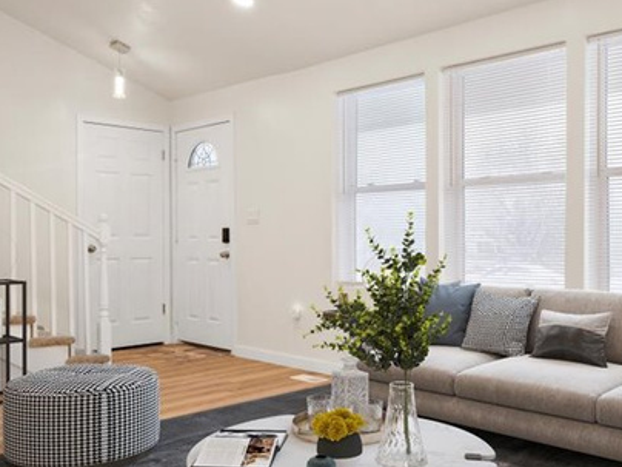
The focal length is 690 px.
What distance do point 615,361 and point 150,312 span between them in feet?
16.4

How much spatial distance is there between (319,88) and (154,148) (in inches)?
94.5

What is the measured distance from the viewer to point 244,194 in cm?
670

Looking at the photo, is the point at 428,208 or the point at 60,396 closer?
the point at 60,396

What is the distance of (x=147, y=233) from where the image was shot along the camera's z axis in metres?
7.47

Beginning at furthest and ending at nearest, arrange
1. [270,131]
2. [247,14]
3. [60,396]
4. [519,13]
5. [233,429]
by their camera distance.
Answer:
1. [270,131]
2. [247,14]
3. [519,13]
4. [60,396]
5. [233,429]

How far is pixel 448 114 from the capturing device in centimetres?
507

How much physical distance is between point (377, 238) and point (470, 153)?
42.5 inches

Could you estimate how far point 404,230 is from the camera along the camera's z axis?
5.37 metres

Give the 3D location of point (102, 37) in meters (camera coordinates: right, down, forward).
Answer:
(-1.89, -1.81, 6.56)

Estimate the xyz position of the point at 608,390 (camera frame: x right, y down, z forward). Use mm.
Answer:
(1459, 764, 3217)

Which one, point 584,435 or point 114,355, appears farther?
point 114,355

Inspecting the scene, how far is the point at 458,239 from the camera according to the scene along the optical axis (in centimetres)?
506

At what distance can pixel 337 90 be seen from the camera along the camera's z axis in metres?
5.78

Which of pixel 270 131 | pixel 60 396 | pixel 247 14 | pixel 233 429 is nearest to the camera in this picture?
pixel 233 429

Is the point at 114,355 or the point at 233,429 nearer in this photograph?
the point at 233,429

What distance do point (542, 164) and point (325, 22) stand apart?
1998 mm

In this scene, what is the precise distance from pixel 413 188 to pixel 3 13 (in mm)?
4117

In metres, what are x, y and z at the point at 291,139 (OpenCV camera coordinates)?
(-0.14, -0.85, 6.20)

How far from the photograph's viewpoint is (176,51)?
645 cm

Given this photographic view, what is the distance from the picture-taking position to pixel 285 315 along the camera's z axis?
20.3 feet

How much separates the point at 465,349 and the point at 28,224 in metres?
4.14

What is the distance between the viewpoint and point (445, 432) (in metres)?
2.77
